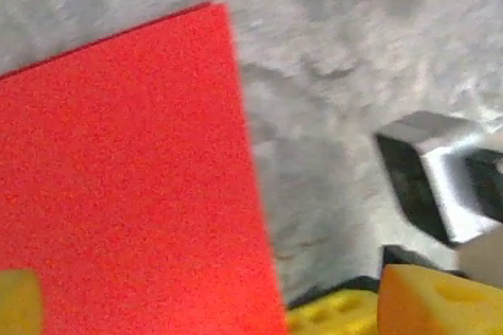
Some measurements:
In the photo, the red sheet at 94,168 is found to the left of the gripper.
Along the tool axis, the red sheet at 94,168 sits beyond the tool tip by 6cm.
